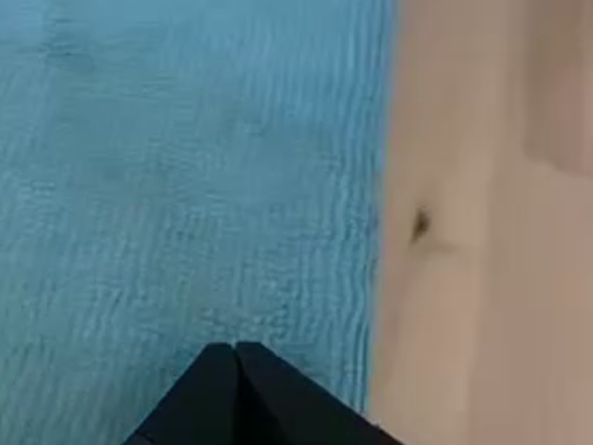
Work out how far point <459, 354> is from the camera's viewpoint. In inches, please.
Answer: 5in.
Not the pixel distance, the real one: how far is point <238, 244> from point <373, 202>? In inches, please.
Answer: 1in.
Tell me the distance between the camera and point <82, 435>. In inches, please.
Answer: 4in.
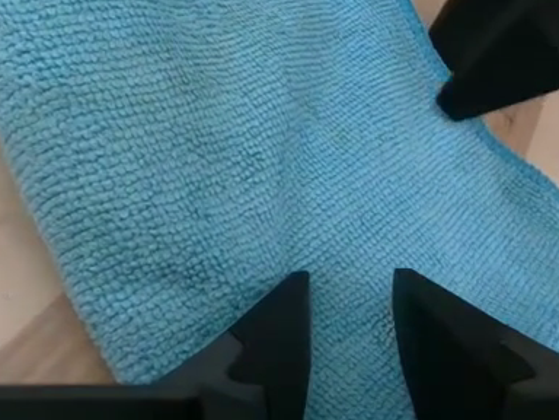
Work out how far point <106, 18> is from the camera's viewpoint. In inches, please.
Answer: 4in.
Not the pixel distance, the real one: how far is point <319, 110> from point <450, 304>? In inches, please.
Answer: 3in.
Tell me the distance between the camera and point <223, 261>. In inches, please.
Answer: 4in.
